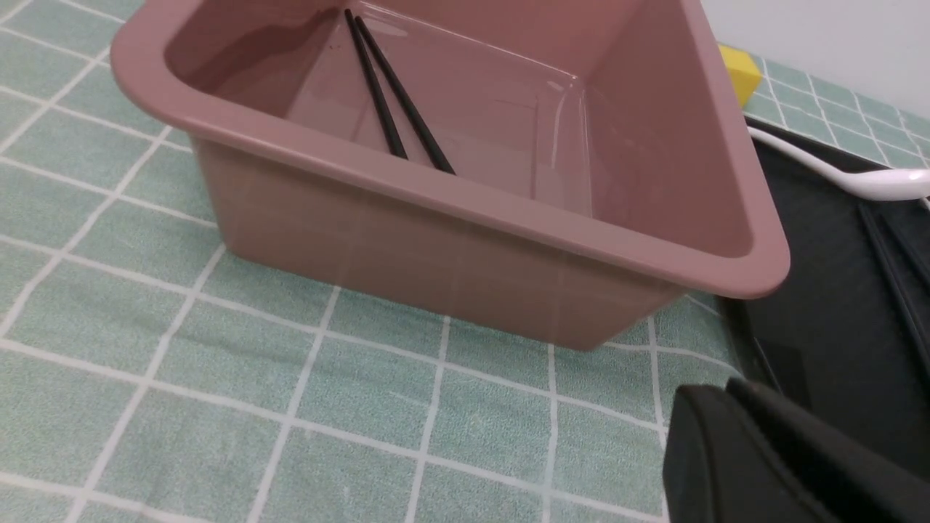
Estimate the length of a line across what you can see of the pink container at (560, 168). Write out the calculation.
Physical span ≈ 21.2 cm
Edge pixels: (203, 175), (761, 175)
Span in the image = 761 − 203 = 558 px
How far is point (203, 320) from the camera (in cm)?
25.3
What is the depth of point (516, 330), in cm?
29.4
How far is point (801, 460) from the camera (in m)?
0.092
